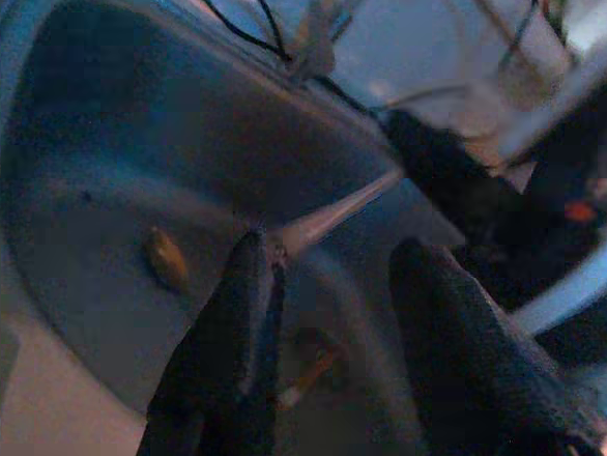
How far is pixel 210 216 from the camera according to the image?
1.569 ft

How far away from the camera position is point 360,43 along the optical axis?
51.3cm

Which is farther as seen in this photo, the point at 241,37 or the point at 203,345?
the point at 241,37

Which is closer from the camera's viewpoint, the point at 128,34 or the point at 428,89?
the point at 128,34

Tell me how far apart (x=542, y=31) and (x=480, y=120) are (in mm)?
141

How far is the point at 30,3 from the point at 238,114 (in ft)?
0.706

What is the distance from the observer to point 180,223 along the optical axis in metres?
0.447

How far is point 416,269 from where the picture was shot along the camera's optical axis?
8.9 cm

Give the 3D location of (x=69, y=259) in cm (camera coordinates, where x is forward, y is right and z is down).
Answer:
(33.9, -18.9, 2.6)

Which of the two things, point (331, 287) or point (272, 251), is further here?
point (331, 287)

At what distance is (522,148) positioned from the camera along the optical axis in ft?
1.893

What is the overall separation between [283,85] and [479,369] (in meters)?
0.412

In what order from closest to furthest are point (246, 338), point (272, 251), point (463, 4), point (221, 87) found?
point (246, 338), point (272, 251), point (221, 87), point (463, 4)

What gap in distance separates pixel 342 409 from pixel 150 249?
0.268m

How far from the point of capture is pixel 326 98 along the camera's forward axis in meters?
0.500

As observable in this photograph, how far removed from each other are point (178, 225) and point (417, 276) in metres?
0.388

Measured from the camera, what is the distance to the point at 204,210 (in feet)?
1.552

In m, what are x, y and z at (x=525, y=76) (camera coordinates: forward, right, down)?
(0.607, 0.322, -0.220)

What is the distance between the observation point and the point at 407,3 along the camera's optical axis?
48.6 centimetres

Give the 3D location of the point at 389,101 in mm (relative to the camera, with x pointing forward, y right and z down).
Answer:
(586, 120, -177)

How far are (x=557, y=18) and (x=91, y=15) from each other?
564mm

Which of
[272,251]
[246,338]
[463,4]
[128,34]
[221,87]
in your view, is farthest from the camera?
[463,4]

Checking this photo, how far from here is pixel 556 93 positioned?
22.52 inches
